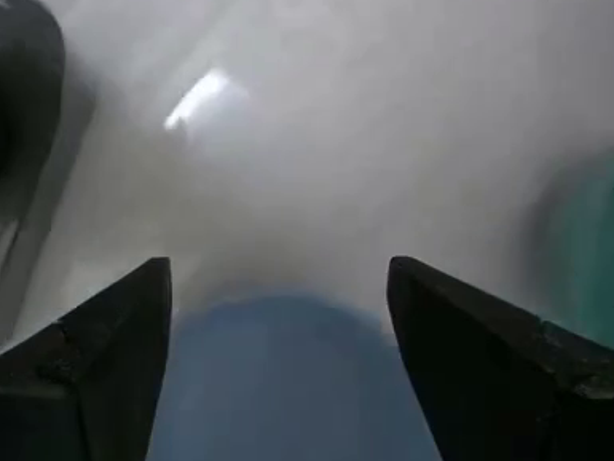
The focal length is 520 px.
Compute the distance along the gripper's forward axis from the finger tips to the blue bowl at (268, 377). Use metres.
0.137 m

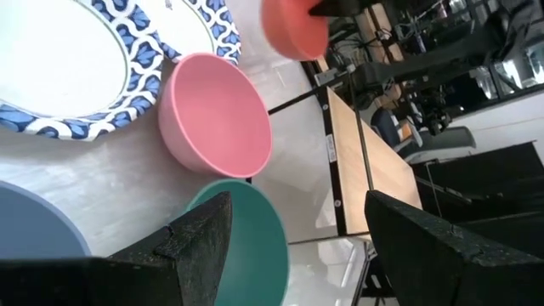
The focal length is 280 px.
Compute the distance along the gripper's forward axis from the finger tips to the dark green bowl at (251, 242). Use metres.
0.194 m

